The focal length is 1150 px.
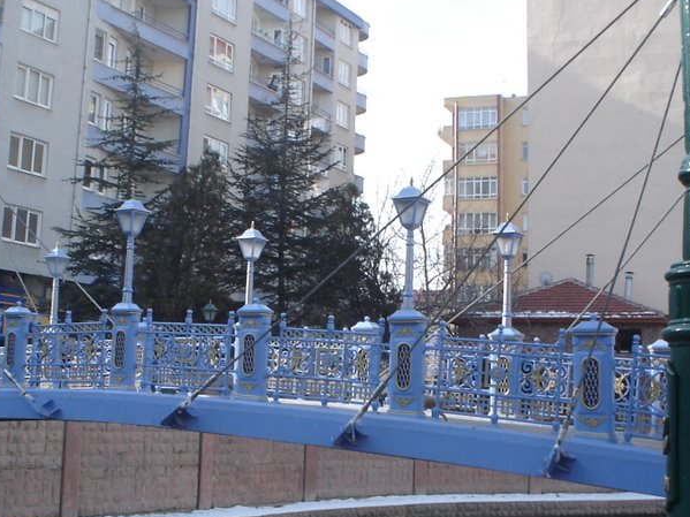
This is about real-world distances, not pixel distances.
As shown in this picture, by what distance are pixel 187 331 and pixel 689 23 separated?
27.2 ft

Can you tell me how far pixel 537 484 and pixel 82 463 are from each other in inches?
666

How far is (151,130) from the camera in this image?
34791 mm

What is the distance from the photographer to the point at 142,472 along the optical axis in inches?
798

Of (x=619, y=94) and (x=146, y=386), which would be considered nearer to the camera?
(x=146, y=386)

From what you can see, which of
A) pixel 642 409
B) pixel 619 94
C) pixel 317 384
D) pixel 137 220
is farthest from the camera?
pixel 619 94

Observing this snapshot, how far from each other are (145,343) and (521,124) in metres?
38.8

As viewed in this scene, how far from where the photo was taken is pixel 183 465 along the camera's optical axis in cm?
2123

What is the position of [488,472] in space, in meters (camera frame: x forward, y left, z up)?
(32.26, -3.91, -5.84)

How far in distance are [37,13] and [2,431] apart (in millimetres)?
15160

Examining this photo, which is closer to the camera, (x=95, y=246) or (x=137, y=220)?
(x=137, y=220)

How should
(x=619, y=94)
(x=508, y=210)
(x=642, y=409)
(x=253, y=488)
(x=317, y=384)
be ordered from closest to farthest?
1. (x=642, y=409)
2. (x=317, y=384)
3. (x=253, y=488)
4. (x=619, y=94)
5. (x=508, y=210)

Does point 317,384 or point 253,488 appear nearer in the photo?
point 317,384

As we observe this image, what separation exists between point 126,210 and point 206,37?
79.1 ft

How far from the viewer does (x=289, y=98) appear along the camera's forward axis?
3255cm

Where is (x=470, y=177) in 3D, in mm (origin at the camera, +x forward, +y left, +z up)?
(48523, -5222, 3380)

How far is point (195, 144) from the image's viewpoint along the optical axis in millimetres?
34846

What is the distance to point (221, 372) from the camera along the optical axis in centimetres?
1024

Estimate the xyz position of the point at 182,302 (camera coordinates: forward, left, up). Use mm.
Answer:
(24099, 3407, -919)

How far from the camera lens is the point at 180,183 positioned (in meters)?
25.2

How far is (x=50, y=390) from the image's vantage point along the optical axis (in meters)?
11.7

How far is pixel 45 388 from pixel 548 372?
5.73 meters

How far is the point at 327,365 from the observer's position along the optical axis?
10.0m
